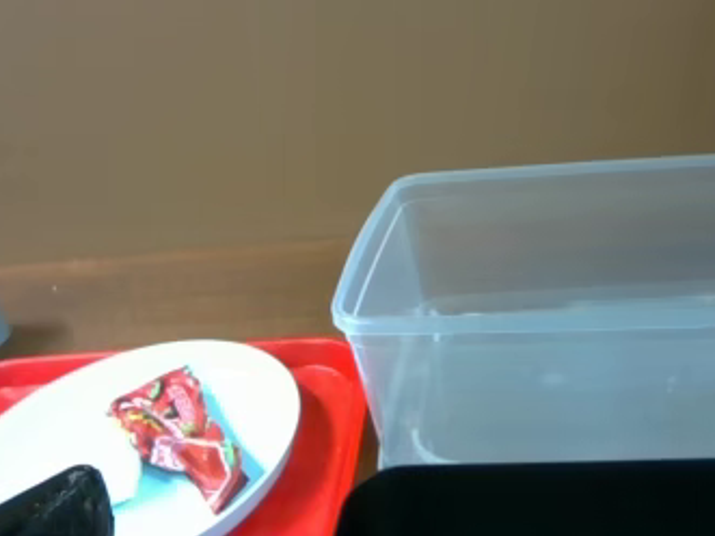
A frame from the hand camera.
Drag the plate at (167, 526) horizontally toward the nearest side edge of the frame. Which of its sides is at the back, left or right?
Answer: Right.
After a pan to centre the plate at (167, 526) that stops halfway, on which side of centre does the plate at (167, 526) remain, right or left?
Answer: Left.
